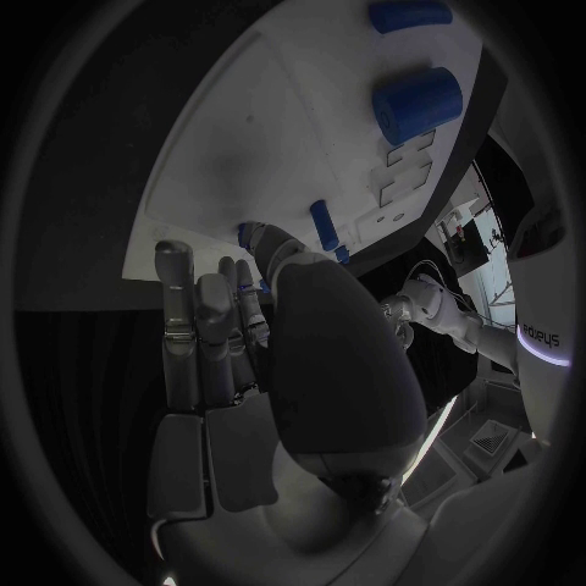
viewer distance to pixel x=358, y=115: 0.084 metres
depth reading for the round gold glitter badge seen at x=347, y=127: Not visible
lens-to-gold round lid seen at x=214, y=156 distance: Not visible
camera distance pixel x=383, y=227 minus pixel x=282, y=131: 0.199 metres
the board seen at x=282, y=133 depth: 0.076 metres
